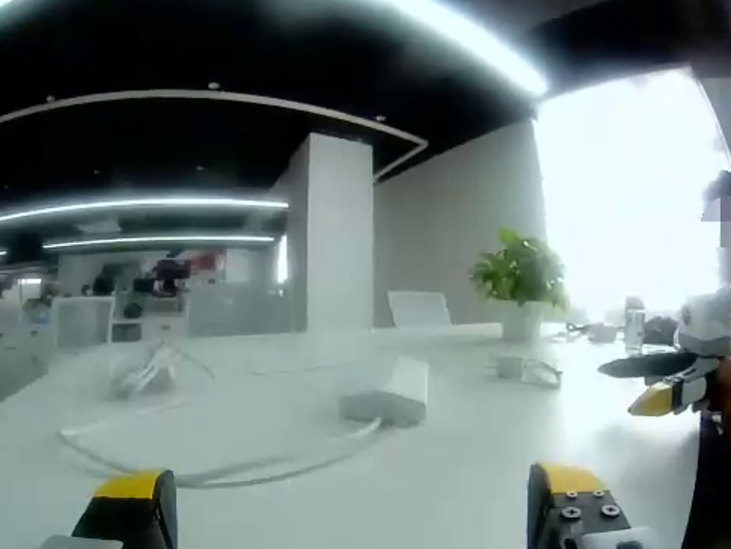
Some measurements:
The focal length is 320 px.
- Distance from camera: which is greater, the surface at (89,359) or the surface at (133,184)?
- the surface at (133,184)
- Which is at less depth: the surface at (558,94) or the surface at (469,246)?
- the surface at (558,94)
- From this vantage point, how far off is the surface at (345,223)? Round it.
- 2.9 m
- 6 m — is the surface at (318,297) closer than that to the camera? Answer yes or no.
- yes
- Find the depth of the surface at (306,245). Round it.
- 2.8 m
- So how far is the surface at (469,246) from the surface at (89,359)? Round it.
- 2.8 m
